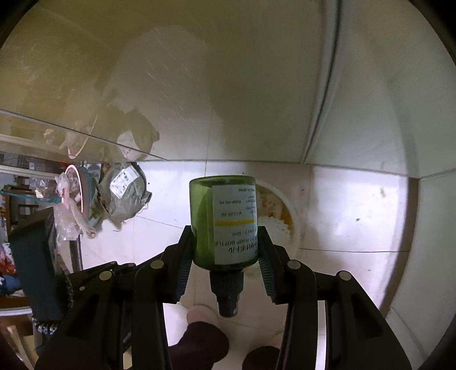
<question>Check whether the width of the small bottle at (222, 202) is under 2 cm.
(A) Yes
(B) No</question>
<answer>B</answer>
<question>The small bottle at (222, 202) — depth?
(A) 9.5 cm
(B) 4.8 cm</question>
<answer>A</answer>
